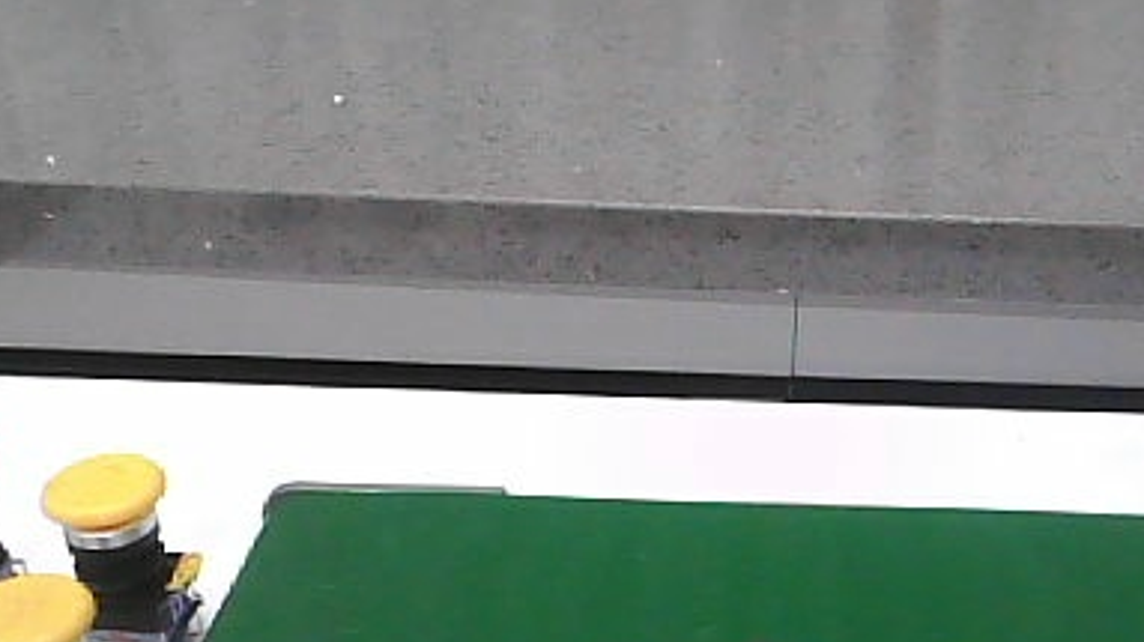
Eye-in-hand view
**Would a finger opening of 1.5 cm be too small for the yellow mushroom-head button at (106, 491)?**
yes

**Which horizontal direction must the yellow mushroom-head button itself travel to be centred in the picture?**
right

